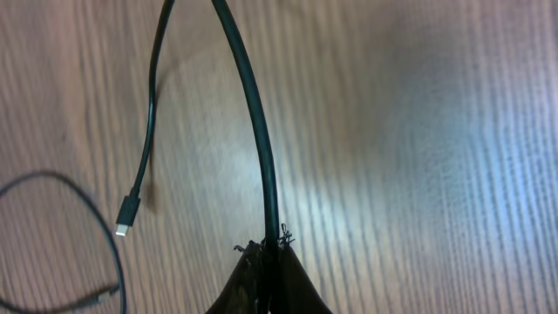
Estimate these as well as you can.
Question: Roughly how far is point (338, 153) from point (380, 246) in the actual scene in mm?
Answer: 80 millimeters.

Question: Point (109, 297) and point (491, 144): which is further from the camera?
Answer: Point (109, 297).

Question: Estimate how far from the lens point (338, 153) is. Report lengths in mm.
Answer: 214 millimeters.

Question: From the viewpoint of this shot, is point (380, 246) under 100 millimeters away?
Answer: No.

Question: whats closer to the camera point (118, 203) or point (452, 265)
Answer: Point (452, 265).

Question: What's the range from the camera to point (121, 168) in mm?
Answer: 242 millimeters.

